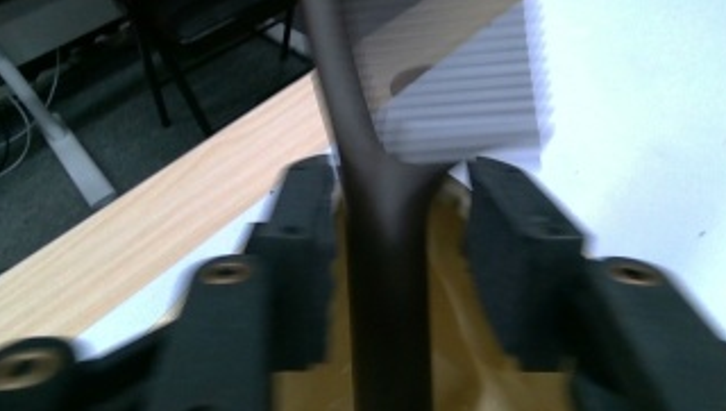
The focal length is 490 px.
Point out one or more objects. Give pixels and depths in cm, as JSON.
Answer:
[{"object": "spatula", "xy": [386, 153], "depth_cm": 10.0}]

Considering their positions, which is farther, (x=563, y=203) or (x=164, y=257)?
(x=164, y=257)

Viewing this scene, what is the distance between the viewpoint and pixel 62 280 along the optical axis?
286 millimetres

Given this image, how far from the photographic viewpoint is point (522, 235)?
78 mm

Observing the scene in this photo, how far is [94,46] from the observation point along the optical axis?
169.4 cm

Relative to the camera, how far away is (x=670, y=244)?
22.3cm

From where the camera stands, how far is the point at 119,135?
1.422 m

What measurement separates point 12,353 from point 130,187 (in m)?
1.333

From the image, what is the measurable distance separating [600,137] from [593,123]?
0.012 metres

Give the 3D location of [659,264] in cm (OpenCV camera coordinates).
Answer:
(13.1, 2.6, 21.6)

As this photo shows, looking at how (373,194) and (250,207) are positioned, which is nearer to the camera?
(373,194)

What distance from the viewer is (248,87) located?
4.872ft

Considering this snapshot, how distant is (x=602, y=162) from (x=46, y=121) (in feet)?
4.887

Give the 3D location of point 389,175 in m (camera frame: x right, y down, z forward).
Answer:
(0.005, -0.006, 0.099)

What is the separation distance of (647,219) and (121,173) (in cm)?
133.5

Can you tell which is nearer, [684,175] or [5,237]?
[684,175]

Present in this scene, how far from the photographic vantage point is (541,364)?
8.3cm

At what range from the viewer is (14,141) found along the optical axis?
1.479 meters
